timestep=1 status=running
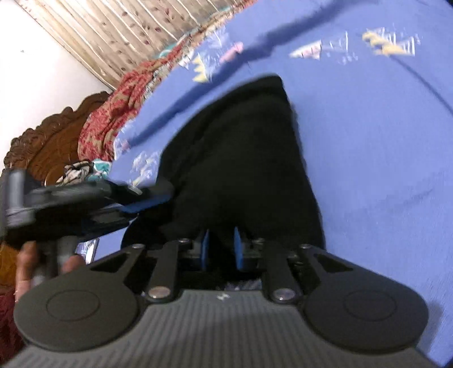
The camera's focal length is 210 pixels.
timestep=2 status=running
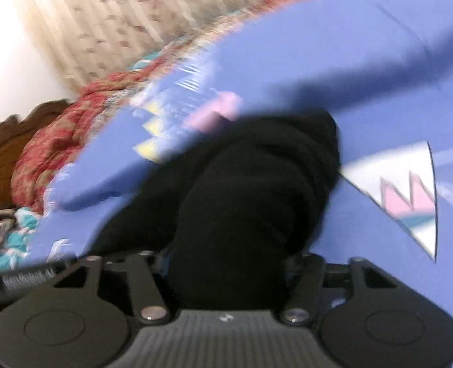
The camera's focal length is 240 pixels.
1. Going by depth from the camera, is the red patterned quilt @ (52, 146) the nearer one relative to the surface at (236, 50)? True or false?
false
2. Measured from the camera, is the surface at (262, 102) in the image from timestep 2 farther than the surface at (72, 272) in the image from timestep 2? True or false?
true
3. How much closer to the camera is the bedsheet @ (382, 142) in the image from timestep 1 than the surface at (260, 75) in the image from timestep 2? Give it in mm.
137 mm
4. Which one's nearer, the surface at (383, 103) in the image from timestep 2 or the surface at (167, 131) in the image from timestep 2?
the surface at (383, 103) in the image from timestep 2
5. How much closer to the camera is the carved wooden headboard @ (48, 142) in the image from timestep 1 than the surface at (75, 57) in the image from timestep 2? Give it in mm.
257 mm
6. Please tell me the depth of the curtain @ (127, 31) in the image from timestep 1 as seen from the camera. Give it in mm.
1079 mm
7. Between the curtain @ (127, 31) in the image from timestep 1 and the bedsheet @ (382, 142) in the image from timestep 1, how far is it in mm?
1583 mm
